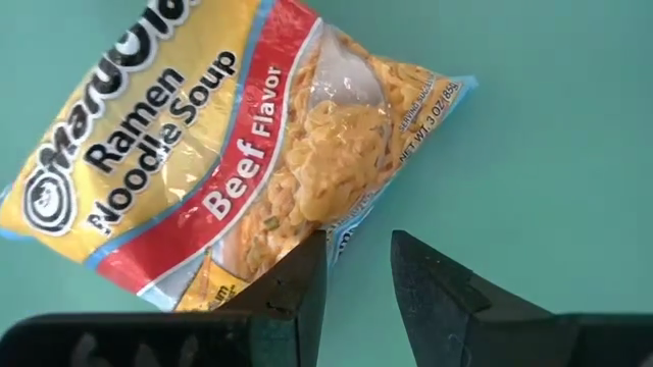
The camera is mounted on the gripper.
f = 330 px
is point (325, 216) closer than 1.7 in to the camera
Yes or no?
no

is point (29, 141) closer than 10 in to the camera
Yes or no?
yes

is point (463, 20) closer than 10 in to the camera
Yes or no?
yes

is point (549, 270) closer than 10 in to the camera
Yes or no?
yes

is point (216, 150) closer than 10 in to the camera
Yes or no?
yes

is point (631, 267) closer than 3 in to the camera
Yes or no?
no

